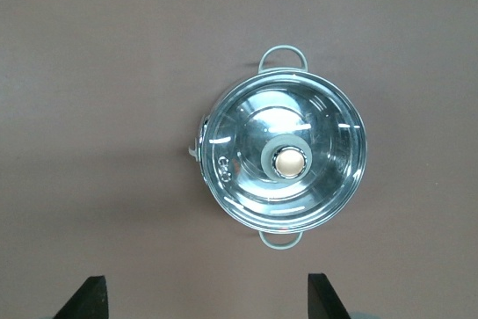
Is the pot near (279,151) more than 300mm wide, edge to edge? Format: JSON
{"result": false}
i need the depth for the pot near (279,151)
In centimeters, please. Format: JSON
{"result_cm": 44.9}
